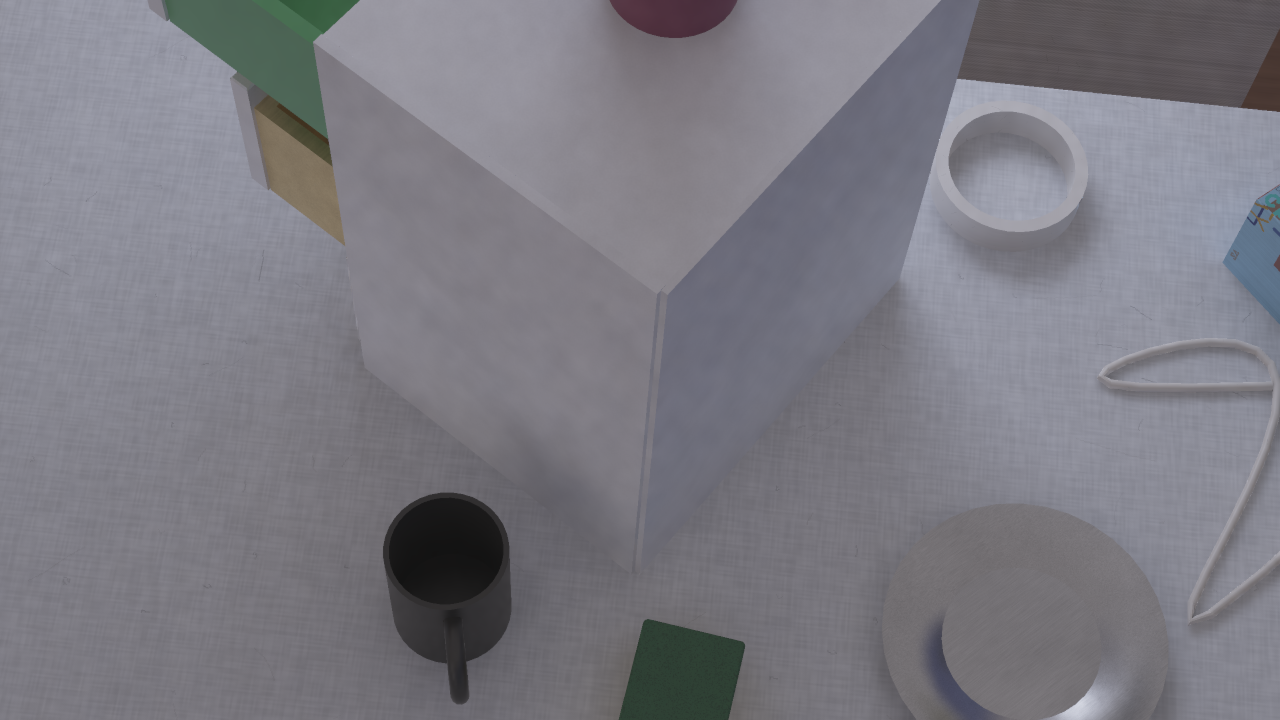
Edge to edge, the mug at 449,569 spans 0.06 m.
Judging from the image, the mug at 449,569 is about 0.11 m long.
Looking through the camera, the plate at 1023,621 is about 1.27 m away.
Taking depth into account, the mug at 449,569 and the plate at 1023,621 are 0.32 m apart.
